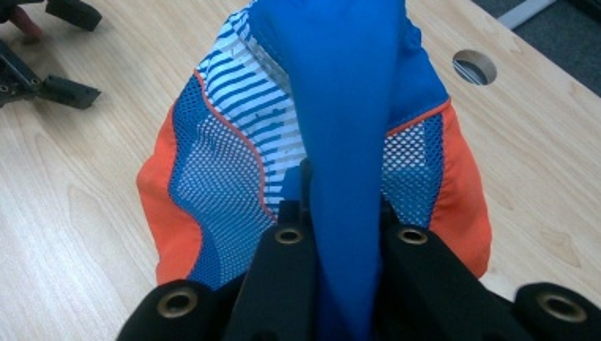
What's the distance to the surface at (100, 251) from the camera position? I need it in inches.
It's about 9.9 inches away.
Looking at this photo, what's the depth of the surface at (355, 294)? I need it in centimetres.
Roughly 7.2 centimetres.
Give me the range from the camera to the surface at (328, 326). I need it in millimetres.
Roughly 73 millimetres from the viewpoint.
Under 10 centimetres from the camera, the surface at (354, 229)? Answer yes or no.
Yes
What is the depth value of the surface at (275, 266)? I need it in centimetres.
6.4 centimetres.
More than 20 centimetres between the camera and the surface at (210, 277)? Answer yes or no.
No
